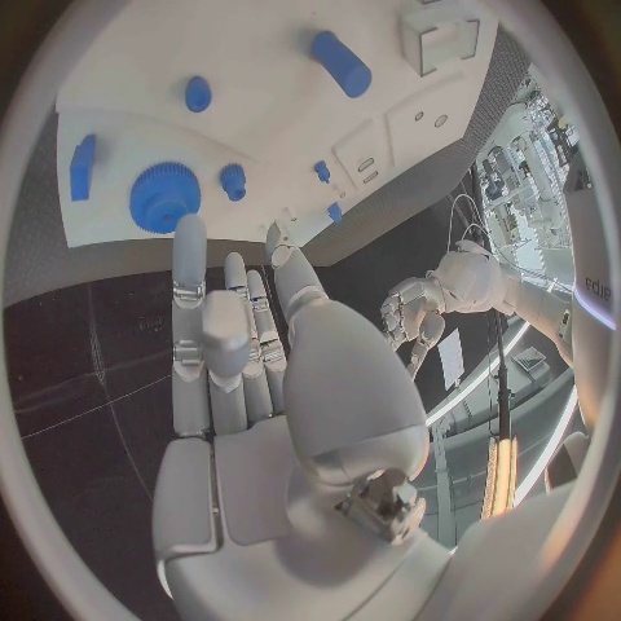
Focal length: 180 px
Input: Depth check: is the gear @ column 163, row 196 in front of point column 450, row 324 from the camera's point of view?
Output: Yes.
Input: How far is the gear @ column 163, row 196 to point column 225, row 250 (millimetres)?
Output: 164 mm.
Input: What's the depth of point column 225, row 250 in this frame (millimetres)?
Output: 250 mm.
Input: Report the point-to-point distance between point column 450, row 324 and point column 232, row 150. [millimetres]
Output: 1339 mm.
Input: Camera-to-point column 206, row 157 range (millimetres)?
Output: 103 mm.
